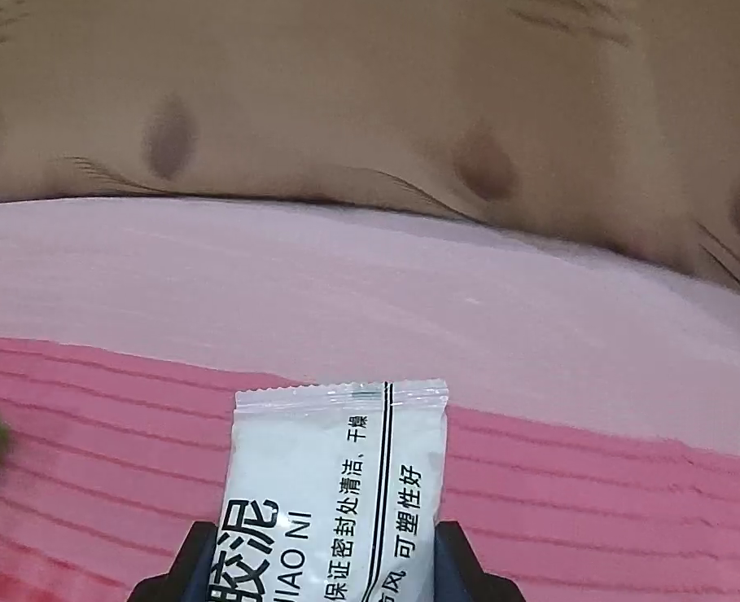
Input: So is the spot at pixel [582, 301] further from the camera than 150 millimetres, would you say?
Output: Yes
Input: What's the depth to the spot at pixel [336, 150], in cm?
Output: Maybe 41.1 centimetres.
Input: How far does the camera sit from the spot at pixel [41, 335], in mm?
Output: About 291 millimetres from the camera.
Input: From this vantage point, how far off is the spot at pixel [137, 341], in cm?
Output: The camera is 28.9 centimetres from the spot at pixel [137, 341].
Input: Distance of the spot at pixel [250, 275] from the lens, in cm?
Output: Its depth is about 35.2 centimetres.
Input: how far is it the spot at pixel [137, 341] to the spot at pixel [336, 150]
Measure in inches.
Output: About 8.9 inches.
